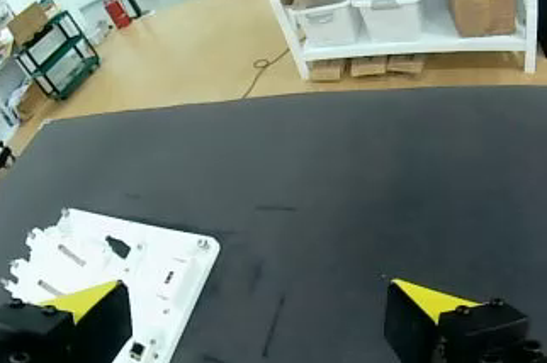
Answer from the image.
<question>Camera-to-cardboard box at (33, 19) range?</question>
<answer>251.5 centimeters.</answer>
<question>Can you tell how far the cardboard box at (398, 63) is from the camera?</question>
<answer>146.8 centimeters.</answer>
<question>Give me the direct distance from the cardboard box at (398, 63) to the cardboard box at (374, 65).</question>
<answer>10.8 centimeters.</answer>
